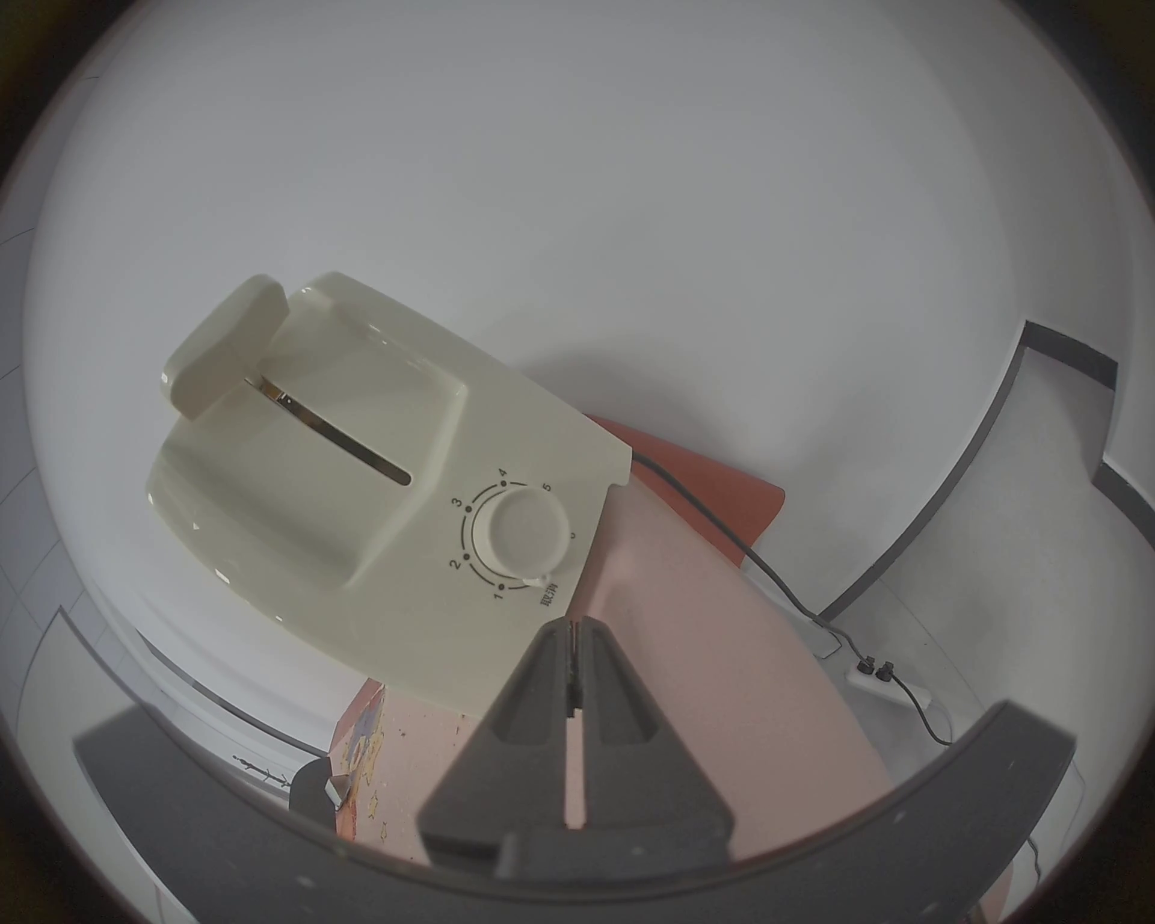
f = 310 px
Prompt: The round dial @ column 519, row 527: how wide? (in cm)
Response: roughly 2.9 centimeters

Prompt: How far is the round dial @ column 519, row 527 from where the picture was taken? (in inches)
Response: Depth: 3.4 inches.

